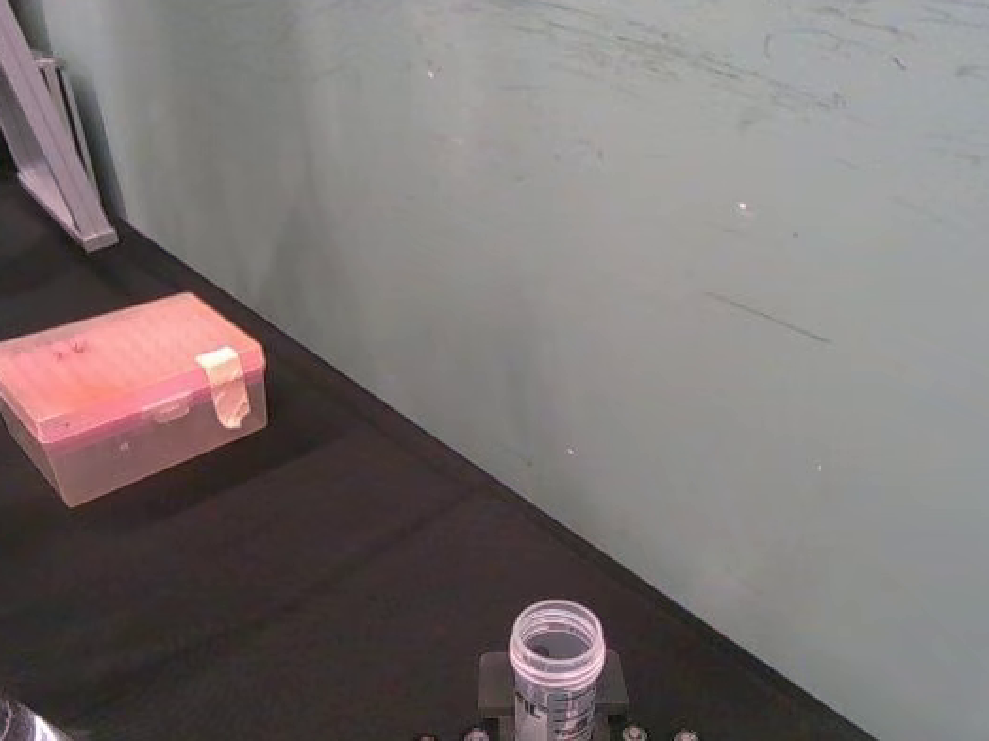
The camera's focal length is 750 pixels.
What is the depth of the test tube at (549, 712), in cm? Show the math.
Physical size: about 1.5 cm
Opposite edges: (516, 712), (593, 712)
Size in the image = 593 - 516 = 77 px
Distance = focal length * physical size / size in the image = 750 * 1.5 / 77 = 14.6 cm
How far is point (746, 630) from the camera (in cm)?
81.6
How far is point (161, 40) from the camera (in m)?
1.15
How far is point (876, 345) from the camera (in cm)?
58.9
